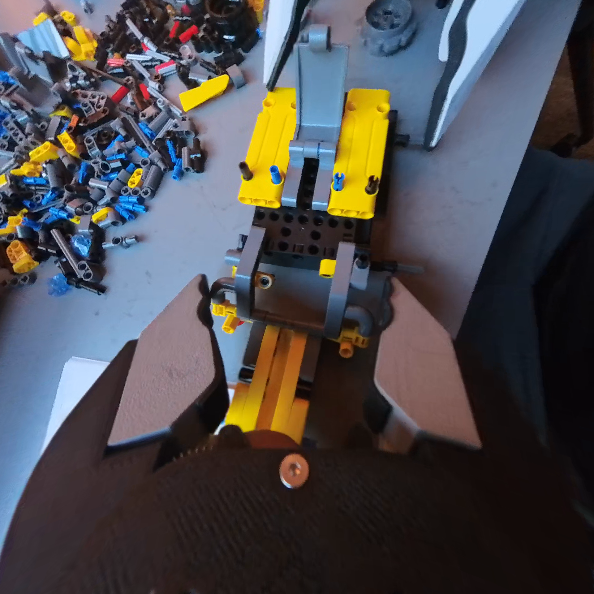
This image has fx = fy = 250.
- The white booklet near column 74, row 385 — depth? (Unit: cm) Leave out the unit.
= 15.9
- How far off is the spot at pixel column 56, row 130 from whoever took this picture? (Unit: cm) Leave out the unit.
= 19.1
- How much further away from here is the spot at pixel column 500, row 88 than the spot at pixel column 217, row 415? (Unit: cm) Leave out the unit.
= 9.0
